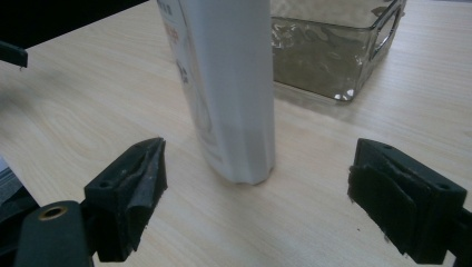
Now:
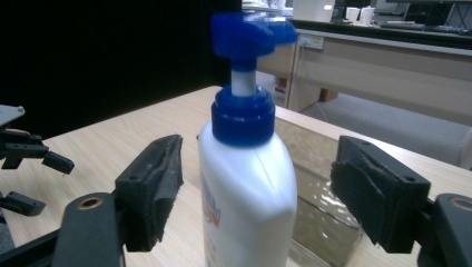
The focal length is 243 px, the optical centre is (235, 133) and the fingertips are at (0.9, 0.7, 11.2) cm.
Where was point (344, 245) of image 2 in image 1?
[352, 67]
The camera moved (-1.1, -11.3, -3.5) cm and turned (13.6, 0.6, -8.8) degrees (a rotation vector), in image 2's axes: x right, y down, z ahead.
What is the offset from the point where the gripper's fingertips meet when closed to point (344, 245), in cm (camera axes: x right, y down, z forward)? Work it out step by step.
In image 1: (352, 67)
Lens distortion: small
With the camera's turn undone = (352, 67) rotated by (-13.6, -0.6, 8.8) degrees = (350, 144)
Disparity in y = 144 - 245 = -101 px
Pixels from centre = 144 - 133 = 11 px
Depth = (focal length × move down - pixels from centre × move ahead) / disparity = (243 × (-11.3) - 11 × (-3.5)) / (-101) = (-2745.9 - (-38.5)) / (-101) = -2707.4 / (-101) = 26.8 cm
Right of the camera ≈ 12.1 cm
Down from the camera ≈ 12.5 cm
From the fingertips = (right, down, depth) - fingertips = (12.1, 12.5, 26.8) - (0.9, 0.7, 11.2) = (11.2, 11.8, 15.6) cm
Is that point where the fingertips would close? no
